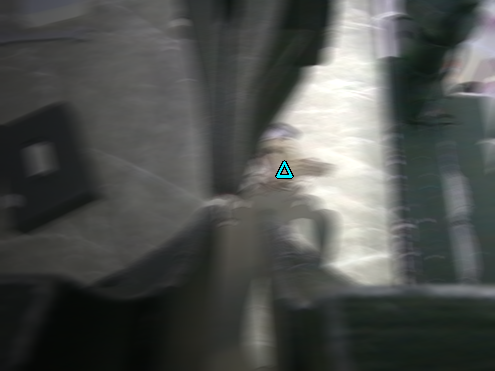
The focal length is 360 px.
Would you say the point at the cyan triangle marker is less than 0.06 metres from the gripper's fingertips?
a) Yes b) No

a

